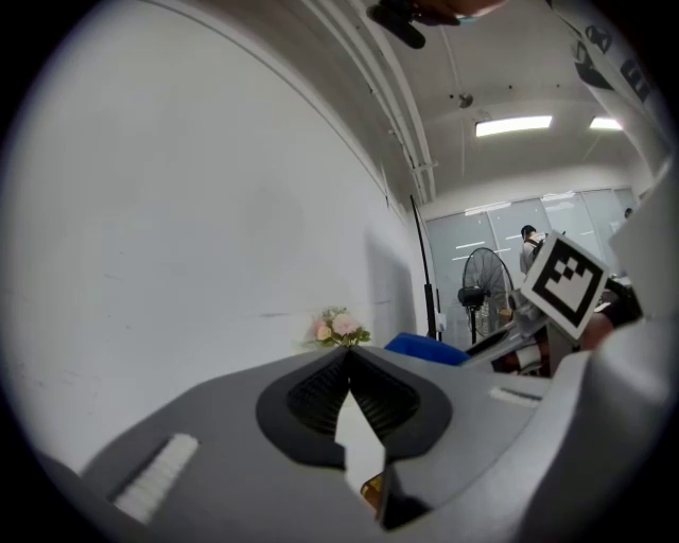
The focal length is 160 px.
(1) quick q: the cloth near (431,347) farther from cam than pixel (248,331)? (yes/no)
Solution: No
(2) Tell me the distance between the camera and pixel (267,248). Tell me briefly.
Solution: About 404 mm from the camera.
(3) what is distance between pixel (193,224) and the cloth near (431,347)
Tell me briefly.
Solution: Straight line: 452 mm.
(4) Which lies at the greater depth: pixel (402,310) or pixel (300,385)? Tell me briefly.
Solution: I think pixel (402,310).
